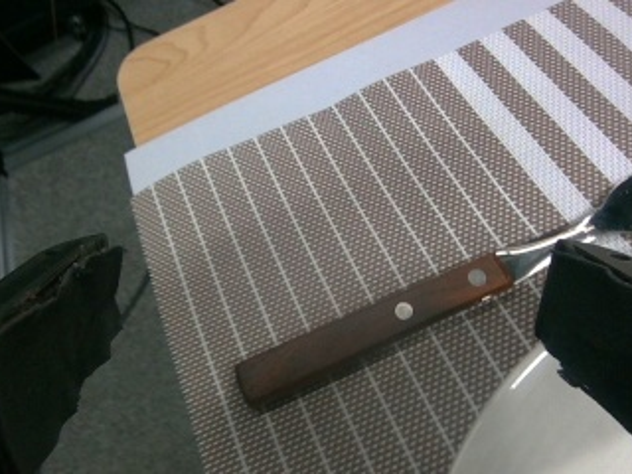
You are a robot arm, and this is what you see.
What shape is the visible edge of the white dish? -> The visible edge of the white dish is curved.
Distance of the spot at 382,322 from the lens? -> 14.6 centimeters
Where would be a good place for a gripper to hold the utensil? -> Grip it around the middle of its wooden handle, with the jaws closing across the handle's narrow width.
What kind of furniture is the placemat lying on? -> It is lying on a table with a light wood-coloured top.
